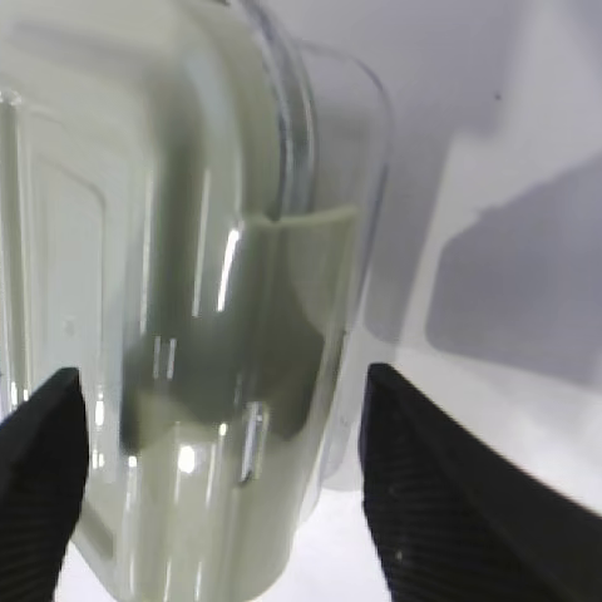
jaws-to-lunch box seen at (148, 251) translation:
left 1 centimetre; up 4 centimetres; back 1 centimetre
